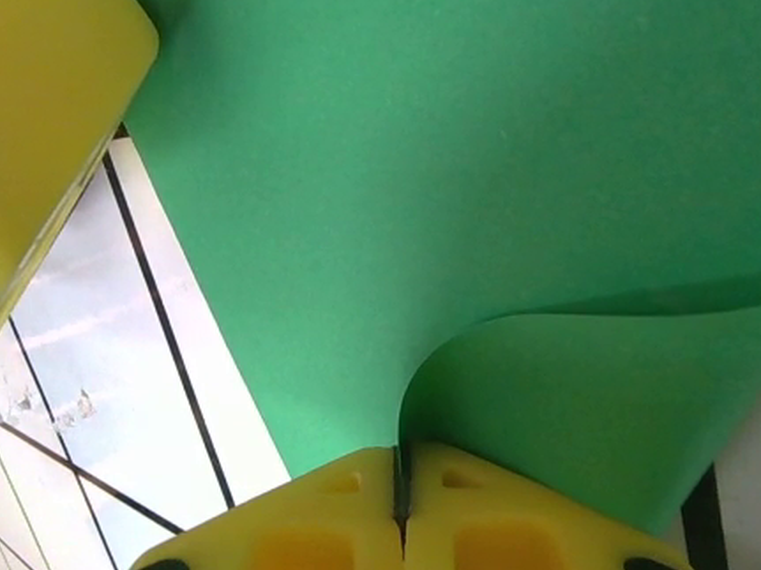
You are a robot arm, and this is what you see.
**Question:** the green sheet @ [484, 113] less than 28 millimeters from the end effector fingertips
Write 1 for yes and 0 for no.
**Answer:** 0

